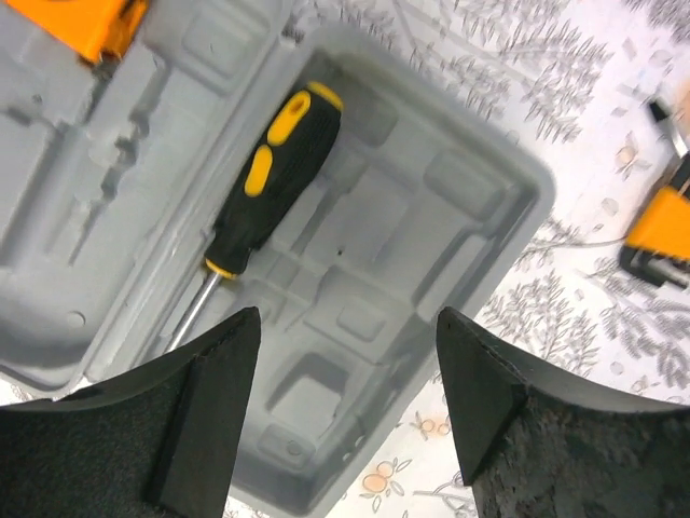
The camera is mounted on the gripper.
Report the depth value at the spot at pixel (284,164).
6.4 inches
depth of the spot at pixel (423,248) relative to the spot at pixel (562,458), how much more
5.0 inches
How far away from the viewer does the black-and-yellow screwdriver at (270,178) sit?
6.4 inches
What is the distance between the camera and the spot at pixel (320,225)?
7.0 inches
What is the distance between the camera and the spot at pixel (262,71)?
6.4 inches
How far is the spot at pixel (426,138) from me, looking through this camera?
7.1 inches
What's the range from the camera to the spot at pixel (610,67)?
7.3 inches
